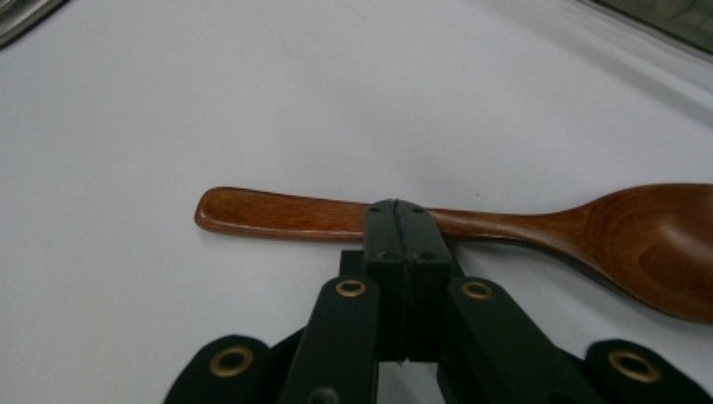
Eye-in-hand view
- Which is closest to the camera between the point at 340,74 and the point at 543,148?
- The point at 543,148
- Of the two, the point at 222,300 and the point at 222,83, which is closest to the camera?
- The point at 222,300
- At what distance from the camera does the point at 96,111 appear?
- 156 mm
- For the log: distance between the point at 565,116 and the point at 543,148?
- 17 mm
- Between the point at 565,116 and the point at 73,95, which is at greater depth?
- The point at 73,95
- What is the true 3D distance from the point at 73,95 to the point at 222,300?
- 127 mm
